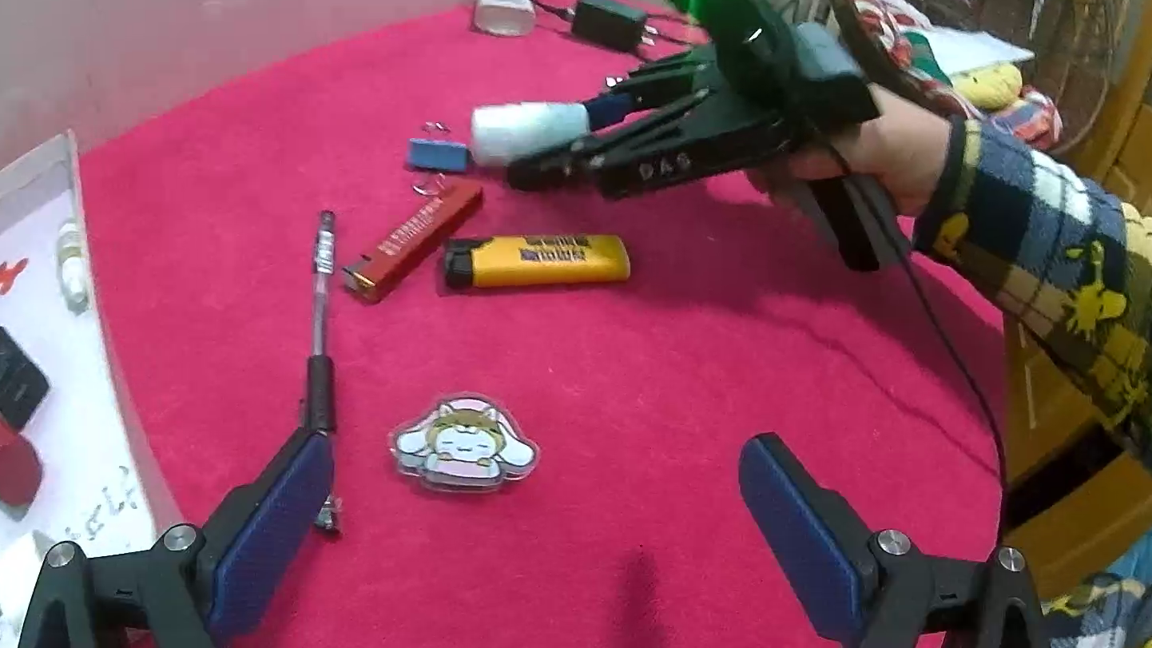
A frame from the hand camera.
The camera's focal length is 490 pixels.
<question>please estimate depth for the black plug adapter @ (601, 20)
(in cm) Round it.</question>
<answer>I'd estimate 41 cm.</answer>
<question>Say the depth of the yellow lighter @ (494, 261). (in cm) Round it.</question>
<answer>The camera is 20 cm from the yellow lighter @ (494, 261).</answer>
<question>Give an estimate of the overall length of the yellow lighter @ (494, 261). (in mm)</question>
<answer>Around 79 mm long.</answer>
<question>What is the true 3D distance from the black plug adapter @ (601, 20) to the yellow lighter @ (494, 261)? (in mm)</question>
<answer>Looks like 336 mm.</answer>
